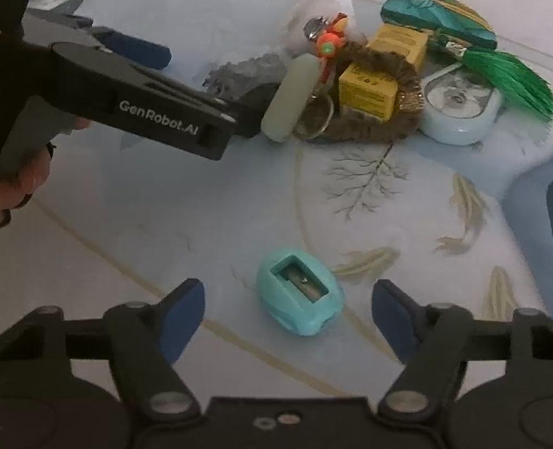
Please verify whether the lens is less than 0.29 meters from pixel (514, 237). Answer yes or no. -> Yes.
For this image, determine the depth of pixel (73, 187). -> ~23.2 centimeters.
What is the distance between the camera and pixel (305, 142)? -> ~22.5 centimeters.
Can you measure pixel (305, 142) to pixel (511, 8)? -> ~25.9 centimeters.
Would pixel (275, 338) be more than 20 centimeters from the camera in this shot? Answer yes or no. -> No.
